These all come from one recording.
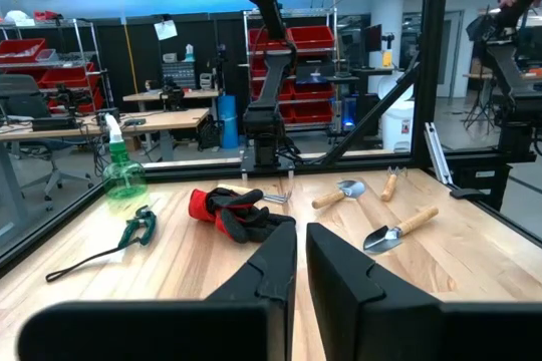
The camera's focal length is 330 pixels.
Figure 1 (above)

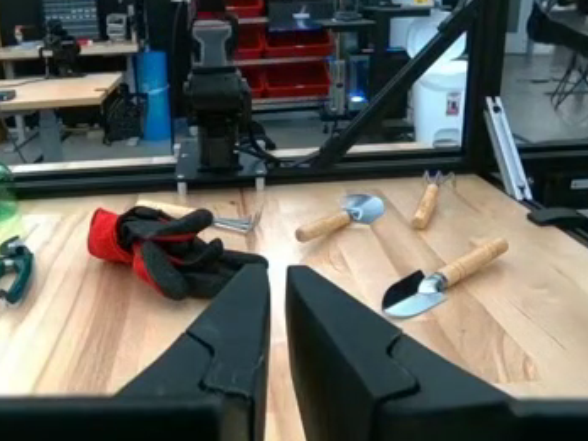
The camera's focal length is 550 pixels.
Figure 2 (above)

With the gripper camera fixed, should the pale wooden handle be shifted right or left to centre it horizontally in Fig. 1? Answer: Left
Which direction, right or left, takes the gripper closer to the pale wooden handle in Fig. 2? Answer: Right
